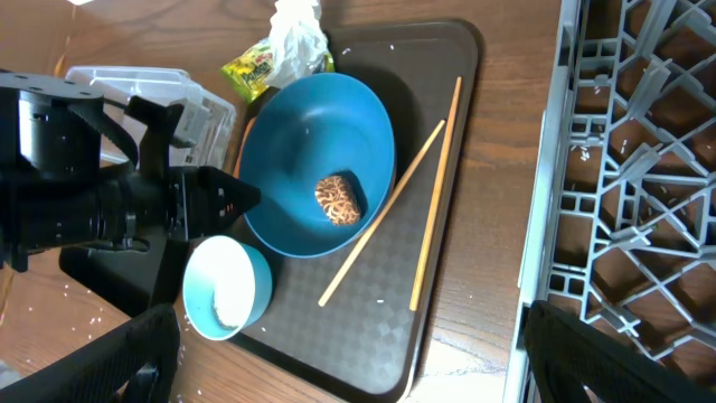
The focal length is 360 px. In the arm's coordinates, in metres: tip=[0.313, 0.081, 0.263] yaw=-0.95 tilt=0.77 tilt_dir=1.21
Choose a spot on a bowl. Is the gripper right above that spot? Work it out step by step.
Bowl: pixel (321, 132)
Spot straight below the gripper: (495, 288)
Offset right in the picture ≈ -0.187 m
Offset up in the picture ≈ 0.178 m
Picture right, in the arm's axes = (cos(yaw), sin(yaw)) = (cos(-0.95), sin(-0.95)) = (0.582, -0.813)
Picture up, in the arm's axes = (-sin(yaw), cos(yaw)) = (0.813, 0.582)
Move = offset right · picture right + offset up · picture up = -0.187 · (0.582, -0.813) + 0.178 · (0.813, 0.582) = (0.036, 0.256) m
Target = tip + move = (0.313, 0.081) + (0.036, 0.256) = (0.349, 0.337) m
Length of the move = √(0.036² + 0.256²) = 0.259 m
Lined up (within 0.02 m)? 0.259 ≥ 0.02, so no
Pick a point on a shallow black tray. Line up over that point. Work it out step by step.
Shallow black tray: pixel (344, 345)
Spot straight below the gripper: (495, 288)
Offset right in the picture ≈ -0.156 m
Offset up in the picture ≈ -0.064 m
Picture right, in the arm's axes = (cos(yaw), sin(yaw)) = (cos(-0.95), sin(-0.95)) = (0.582, -0.813)
Picture up, in the arm's axes = (-sin(yaw), cos(yaw)) = (0.813, 0.582)
Move = offset right · picture right + offset up · picture up = -0.156 · (0.582, -0.813) + (-0.064) · (0.813, 0.582) = (-0.143, 0.090) m
Target = tip + move = (0.313, 0.081) + (-0.143, 0.090) = (0.170, 0.171) m
Length of the move = √((-0.143)² + 0.090²) = 0.169 m
Lined up to begin with (within 0.02 m)? 0.169 ≥ 0.02, so no
